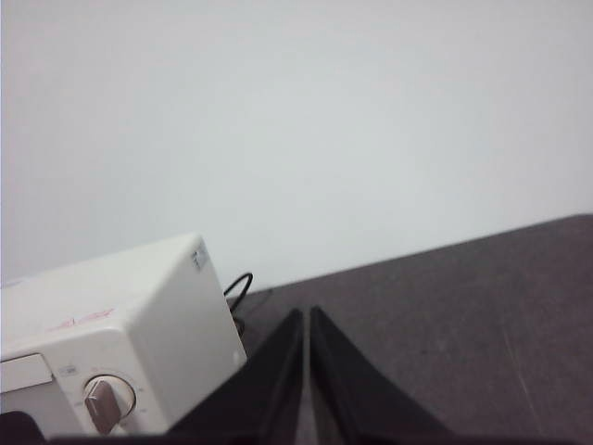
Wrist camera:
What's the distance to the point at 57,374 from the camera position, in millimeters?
293 mm.

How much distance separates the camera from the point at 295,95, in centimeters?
69.2 cm.

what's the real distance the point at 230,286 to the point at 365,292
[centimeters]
25.8 cm.

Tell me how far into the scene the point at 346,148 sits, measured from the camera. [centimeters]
71.6 cm.

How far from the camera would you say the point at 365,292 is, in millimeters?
672 mm.

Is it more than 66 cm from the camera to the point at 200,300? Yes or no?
No.

